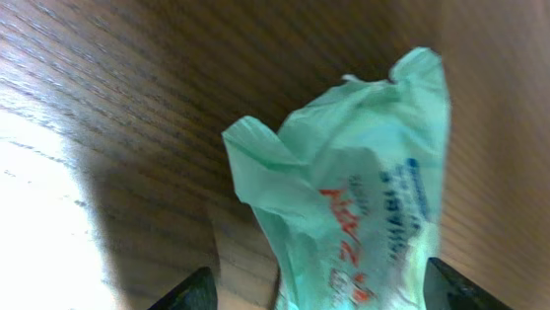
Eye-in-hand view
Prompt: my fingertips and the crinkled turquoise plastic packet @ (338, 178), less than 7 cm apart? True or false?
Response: true

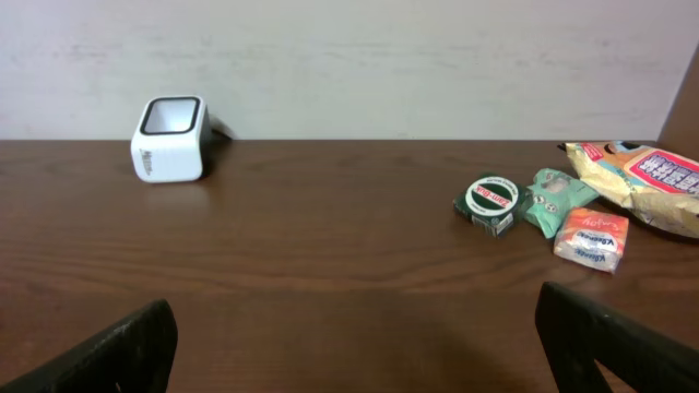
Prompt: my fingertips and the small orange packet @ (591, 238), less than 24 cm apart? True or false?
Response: false

